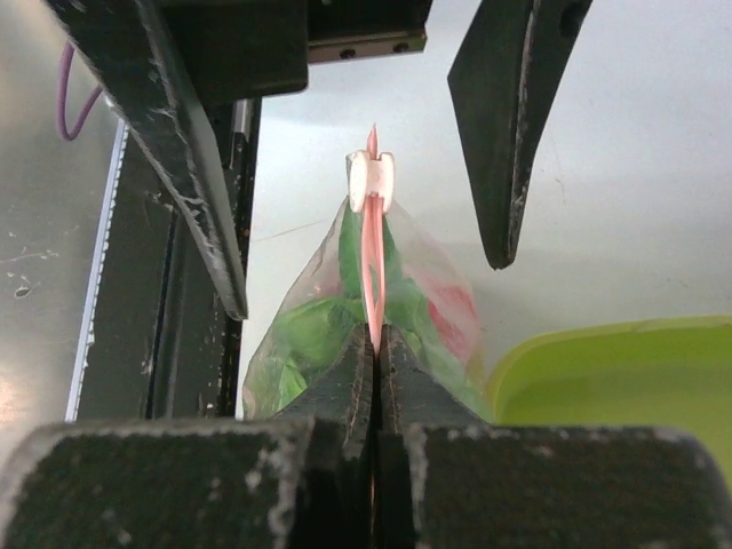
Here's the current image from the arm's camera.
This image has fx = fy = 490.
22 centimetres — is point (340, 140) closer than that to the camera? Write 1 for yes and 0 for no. 0
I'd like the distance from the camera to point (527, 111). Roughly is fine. Approximately 14 centimetres.
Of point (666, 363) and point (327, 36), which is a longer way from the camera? Point (666, 363).
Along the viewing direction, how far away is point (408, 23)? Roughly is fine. Approximately 18 centimetres.
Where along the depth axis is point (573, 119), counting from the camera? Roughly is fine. Approximately 52 centimetres.
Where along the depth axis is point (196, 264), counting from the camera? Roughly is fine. Approximately 46 centimetres.
